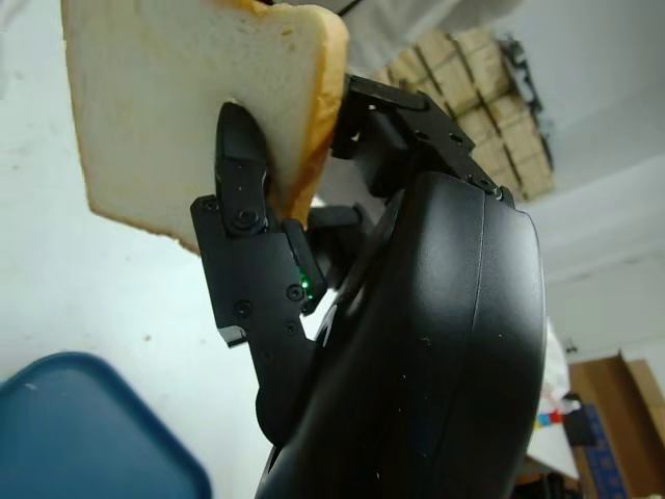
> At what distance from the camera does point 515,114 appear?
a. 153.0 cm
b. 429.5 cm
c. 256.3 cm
c. 256.3 cm
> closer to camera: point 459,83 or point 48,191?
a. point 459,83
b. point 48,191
b. point 48,191
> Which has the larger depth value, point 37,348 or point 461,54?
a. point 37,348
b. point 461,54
b. point 461,54
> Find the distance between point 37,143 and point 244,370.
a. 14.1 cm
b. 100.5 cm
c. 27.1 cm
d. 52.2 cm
c. 27.1 cm
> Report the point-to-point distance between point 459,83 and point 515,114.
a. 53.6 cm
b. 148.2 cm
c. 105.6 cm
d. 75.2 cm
a. 53.6 cm
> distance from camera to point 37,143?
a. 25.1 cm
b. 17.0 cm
a. 25.1 cm
